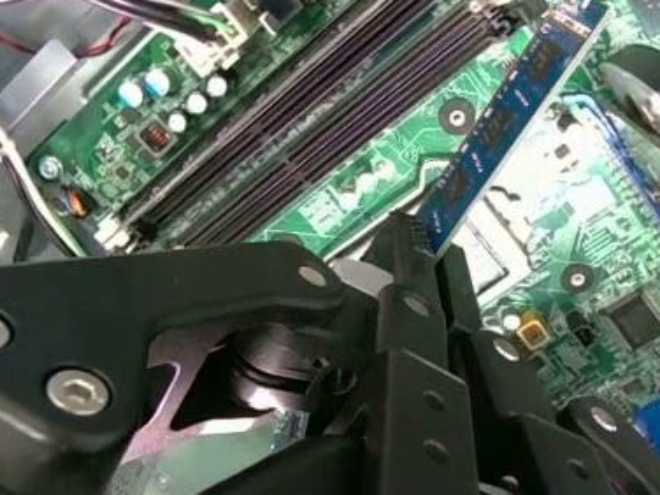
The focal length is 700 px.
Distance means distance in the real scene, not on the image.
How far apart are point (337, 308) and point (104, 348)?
1.76 inches

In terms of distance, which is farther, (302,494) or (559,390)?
(559,390)

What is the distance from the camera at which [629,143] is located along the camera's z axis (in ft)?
0.66

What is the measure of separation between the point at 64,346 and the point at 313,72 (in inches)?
6.19

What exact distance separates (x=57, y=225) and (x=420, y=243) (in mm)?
146

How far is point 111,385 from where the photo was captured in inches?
3.02

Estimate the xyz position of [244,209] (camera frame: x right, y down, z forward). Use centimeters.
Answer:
(-2.9, -1.3, 24.2)

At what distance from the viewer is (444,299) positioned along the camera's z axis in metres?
0.14

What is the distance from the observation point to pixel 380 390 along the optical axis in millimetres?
94

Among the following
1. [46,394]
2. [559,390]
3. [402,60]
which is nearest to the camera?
[46,394]

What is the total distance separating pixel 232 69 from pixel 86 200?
7.2cm

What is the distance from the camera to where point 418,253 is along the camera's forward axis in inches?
6.09

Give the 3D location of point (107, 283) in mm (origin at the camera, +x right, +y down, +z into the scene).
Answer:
(-29, 5, 92)

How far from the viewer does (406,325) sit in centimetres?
11.6

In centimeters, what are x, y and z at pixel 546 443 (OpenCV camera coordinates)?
(3.1, 2.8, 9.6)

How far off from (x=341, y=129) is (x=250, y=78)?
33 mm

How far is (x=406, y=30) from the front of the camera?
219mm

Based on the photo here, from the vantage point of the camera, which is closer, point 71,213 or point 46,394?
point 46,394

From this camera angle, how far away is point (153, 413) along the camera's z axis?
0.10m

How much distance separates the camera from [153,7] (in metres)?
0.18

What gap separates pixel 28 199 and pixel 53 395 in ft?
0.62

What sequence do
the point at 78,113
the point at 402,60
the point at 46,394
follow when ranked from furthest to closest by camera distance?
the point at 78,113
the point at 402,60
the point at 46,394

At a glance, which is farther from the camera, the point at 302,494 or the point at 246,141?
the point at 246,141
